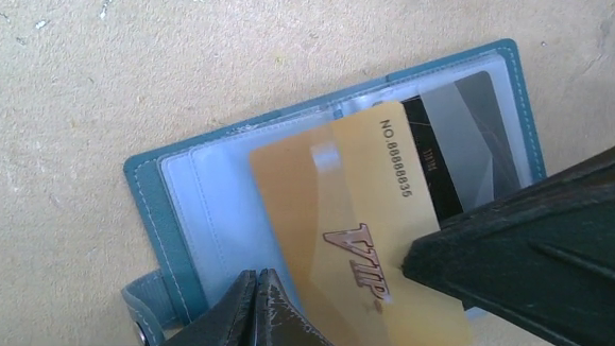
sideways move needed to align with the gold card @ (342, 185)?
right by 2.9 cm
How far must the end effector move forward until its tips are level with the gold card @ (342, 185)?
1.9 cm
